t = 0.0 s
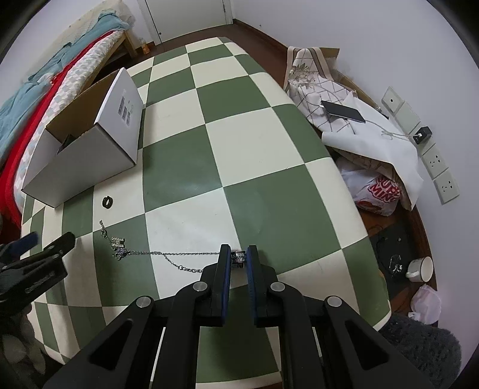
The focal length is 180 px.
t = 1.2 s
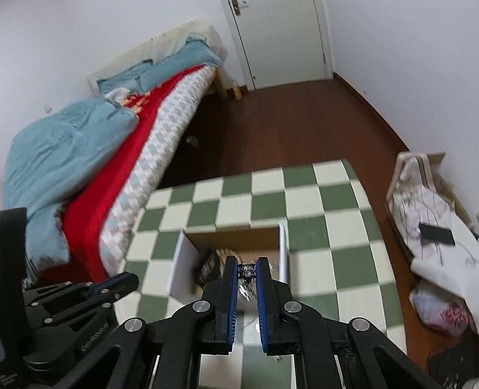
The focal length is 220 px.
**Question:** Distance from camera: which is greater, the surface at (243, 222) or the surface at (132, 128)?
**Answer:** The surface at (132, 128).

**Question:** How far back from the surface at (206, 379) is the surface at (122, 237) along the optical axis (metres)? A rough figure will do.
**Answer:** 0.29 m.

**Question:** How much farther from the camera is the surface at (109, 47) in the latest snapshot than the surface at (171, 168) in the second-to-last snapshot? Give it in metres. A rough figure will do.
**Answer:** 1.58 m.

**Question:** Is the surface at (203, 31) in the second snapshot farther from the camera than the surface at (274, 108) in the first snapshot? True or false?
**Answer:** True.

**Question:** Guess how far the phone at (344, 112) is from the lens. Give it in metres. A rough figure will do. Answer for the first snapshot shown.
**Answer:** 0.48 m.

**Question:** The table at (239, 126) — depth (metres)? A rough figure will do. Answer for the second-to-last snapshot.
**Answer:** 0.18 m.

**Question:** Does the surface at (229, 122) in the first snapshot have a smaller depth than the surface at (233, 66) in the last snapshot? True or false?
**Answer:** True.

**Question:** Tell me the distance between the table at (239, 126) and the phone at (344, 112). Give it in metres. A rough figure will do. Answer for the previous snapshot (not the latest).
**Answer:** 0.51 m.

